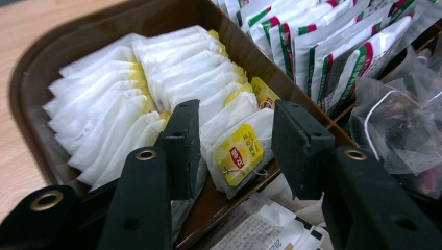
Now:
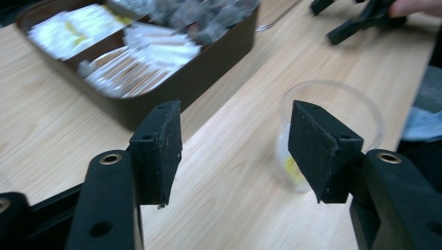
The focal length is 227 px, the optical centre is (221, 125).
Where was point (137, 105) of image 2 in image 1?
out of view
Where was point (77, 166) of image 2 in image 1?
out of view
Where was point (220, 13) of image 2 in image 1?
out of view
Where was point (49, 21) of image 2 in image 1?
[101, 57]
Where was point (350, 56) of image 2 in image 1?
out of view
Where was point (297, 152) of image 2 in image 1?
on the gripper
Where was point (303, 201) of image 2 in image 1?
out of view
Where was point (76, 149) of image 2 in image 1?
out of view
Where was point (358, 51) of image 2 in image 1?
out of view
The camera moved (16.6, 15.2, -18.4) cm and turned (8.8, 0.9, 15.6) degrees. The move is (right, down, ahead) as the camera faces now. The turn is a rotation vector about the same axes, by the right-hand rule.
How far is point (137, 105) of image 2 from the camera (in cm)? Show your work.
In image 1: out of view, so can't triangulate
Depth ≈ 22.0 cm
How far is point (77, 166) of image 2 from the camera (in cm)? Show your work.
In image 1: out of view, so can't triangulate
Depth ≈ 24.0 cm
